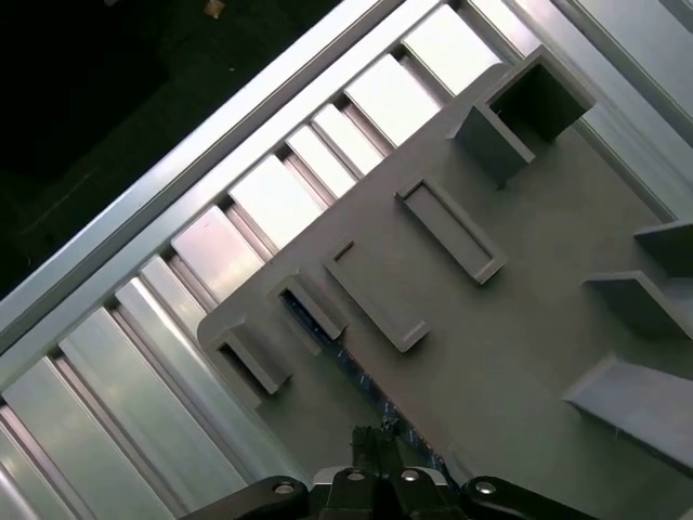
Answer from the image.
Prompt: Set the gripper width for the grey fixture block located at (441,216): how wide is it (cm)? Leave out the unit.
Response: 2

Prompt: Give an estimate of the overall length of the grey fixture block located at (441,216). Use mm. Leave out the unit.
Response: 56

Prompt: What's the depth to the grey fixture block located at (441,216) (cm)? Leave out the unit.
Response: 20

